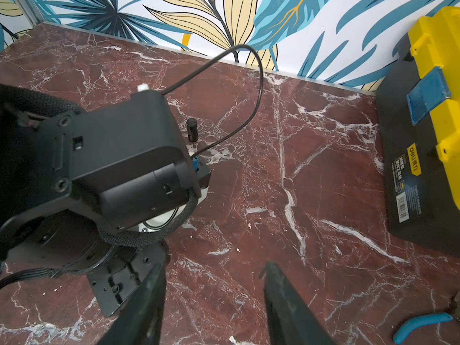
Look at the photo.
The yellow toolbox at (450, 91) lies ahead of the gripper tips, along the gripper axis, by 0.231m.
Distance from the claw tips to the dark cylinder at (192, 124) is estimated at 0.322m.
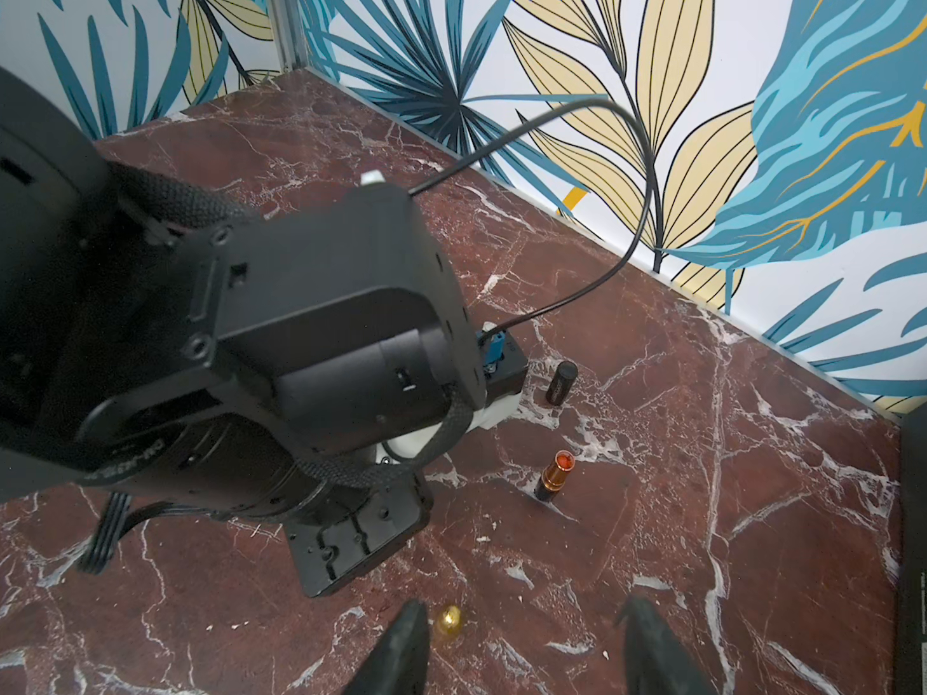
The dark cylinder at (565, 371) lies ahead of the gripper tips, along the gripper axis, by 0.303m.
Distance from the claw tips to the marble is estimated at 0.385m.
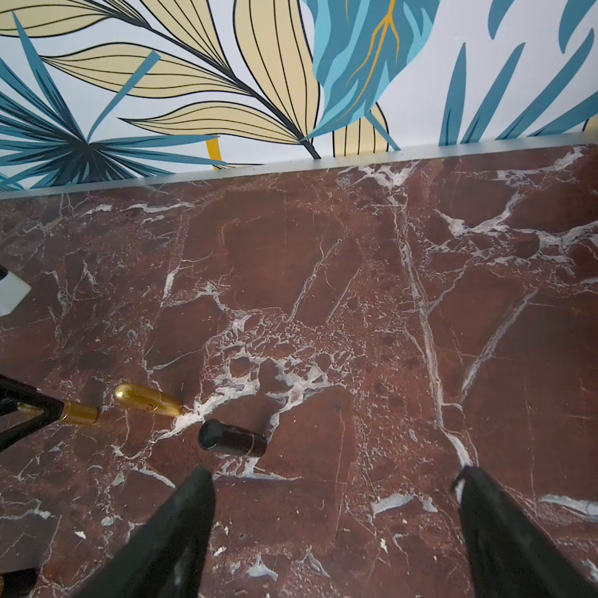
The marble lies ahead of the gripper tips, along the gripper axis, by 0.219m.
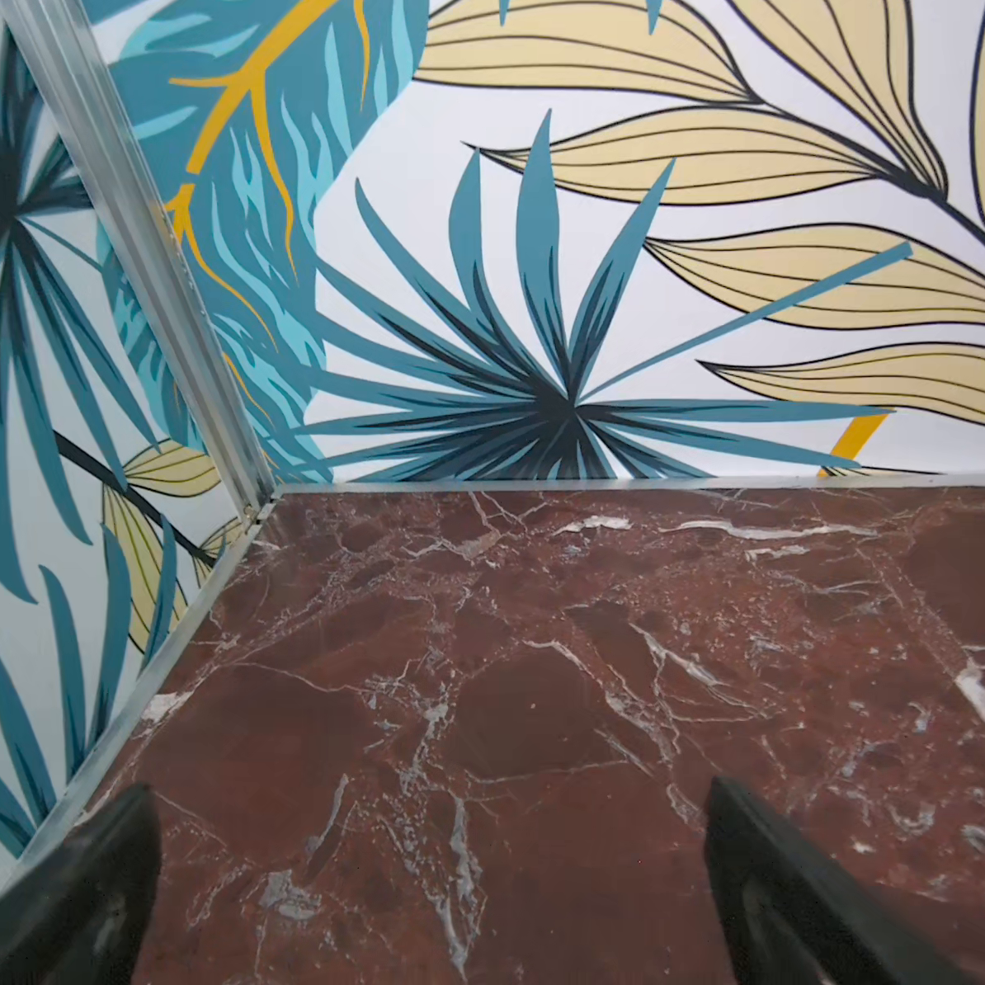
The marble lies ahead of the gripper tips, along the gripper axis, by 0.183m.
